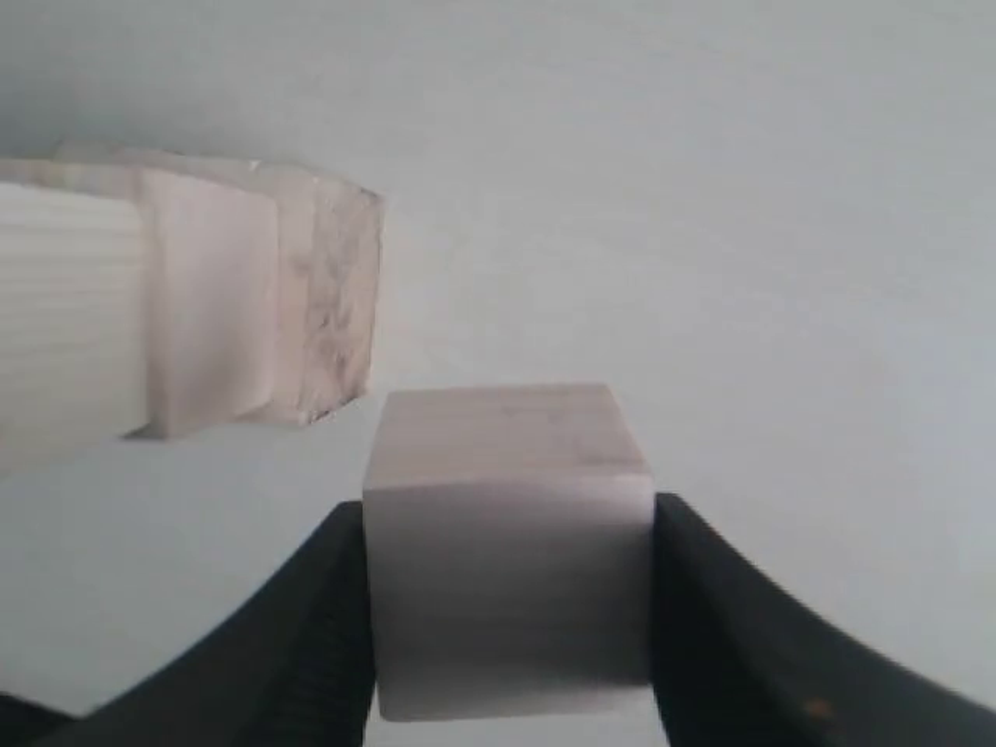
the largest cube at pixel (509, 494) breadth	1.6 inches
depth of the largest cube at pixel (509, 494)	4.2 inches
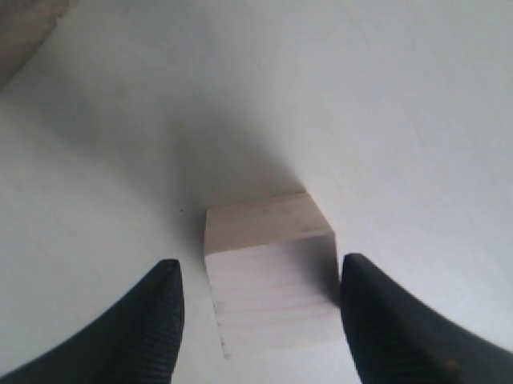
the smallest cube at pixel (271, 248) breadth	1.5 inches
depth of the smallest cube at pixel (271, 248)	4.6 inches
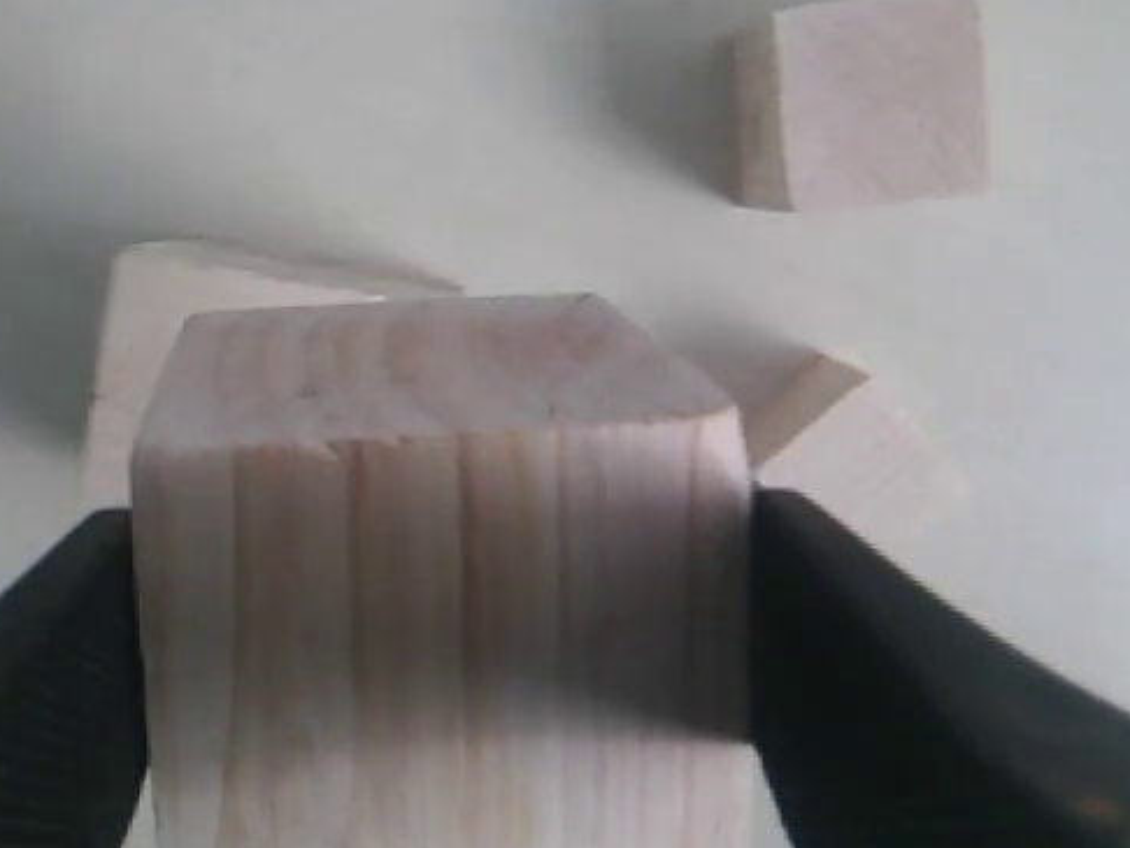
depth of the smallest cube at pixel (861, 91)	10.7 inches
